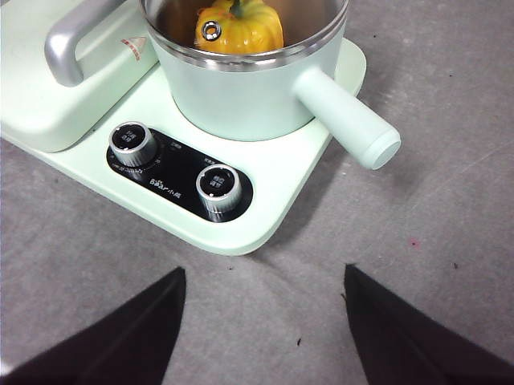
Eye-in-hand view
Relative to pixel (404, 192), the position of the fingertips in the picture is lower.
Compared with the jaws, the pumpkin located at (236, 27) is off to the left.
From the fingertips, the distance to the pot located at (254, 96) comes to 17.2 cm.
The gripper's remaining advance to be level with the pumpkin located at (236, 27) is 23.4 cm.
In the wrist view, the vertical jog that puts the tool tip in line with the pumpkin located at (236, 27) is 9.0 cm up.
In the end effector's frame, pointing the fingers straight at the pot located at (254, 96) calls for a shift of 0.7 cm left and 4.1 cm up.
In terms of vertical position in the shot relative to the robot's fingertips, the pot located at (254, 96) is further up.
